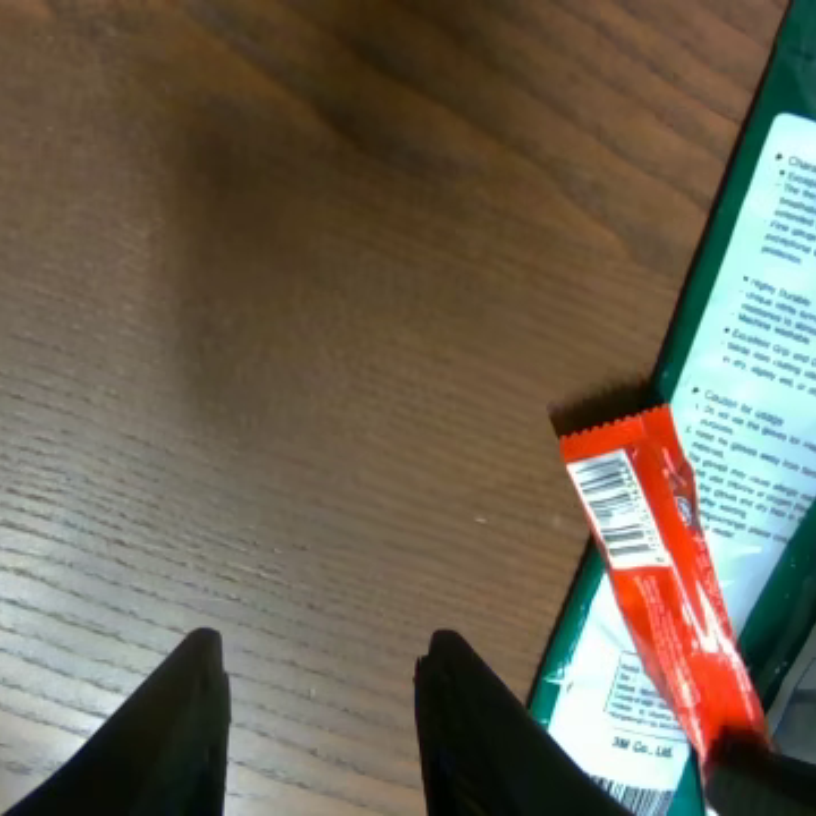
Q1. Which way would a fan aimed from the long green package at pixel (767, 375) at the red packet at pixel (631, 468) push the air, right or left as seen by the camera?
A1. Left.

Q2. From the viewpoint of someone standing in front of the camera but facing away from the lens, on which side, left or right, does the red packet at pixel (631, 468) sit relative to the long green package?
A2. Left.

